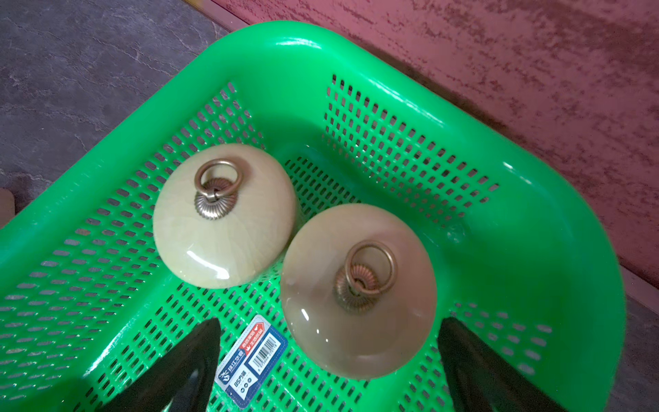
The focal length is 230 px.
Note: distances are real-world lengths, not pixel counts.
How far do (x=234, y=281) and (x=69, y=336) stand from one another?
0.160 meters

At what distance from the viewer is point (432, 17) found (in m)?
0.171

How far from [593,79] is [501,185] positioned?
82 mm

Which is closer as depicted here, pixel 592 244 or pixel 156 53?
pixel 592 244

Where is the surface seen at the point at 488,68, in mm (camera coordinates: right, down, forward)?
(123, -94, 173)

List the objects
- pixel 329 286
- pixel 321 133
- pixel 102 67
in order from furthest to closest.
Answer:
1. pixel 102 67
2. pixel 321 133
3. pixel 329 286

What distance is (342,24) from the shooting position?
0.740ft

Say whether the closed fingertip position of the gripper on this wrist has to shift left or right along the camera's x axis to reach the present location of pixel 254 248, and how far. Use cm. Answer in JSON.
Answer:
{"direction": "left", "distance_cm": 3.9}

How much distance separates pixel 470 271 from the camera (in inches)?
7.43

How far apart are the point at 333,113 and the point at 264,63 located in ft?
0.203

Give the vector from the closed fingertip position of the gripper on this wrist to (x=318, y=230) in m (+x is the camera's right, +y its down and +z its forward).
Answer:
(-0.004, -0.036, 0.032)

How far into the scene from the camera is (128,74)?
27.8 cm

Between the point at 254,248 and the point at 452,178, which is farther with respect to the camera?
the point at 452,178

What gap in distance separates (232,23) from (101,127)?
20.0 centimetres

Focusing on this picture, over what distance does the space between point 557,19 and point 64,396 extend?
42.1 centimetres

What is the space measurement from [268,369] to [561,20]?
29.2 centimetres

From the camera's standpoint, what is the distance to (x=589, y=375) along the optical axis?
105mm

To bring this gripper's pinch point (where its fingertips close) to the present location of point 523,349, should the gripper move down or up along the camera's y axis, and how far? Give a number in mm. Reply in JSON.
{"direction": "down", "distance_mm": 31}

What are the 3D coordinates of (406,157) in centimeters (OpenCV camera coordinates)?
(6.2, -3.2, 17.4)

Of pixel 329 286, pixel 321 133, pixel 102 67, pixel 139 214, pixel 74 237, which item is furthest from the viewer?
pixel 102 67

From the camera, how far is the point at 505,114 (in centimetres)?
19.1

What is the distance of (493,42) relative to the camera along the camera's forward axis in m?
0.159

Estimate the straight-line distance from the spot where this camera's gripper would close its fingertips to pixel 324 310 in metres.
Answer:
0.016

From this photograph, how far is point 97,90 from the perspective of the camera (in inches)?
10.71

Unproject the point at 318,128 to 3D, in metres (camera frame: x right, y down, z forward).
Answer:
(-0.006, -0.064, 0.214)

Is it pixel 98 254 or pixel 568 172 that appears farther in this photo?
pixel 568 172

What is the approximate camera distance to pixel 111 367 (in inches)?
7.43
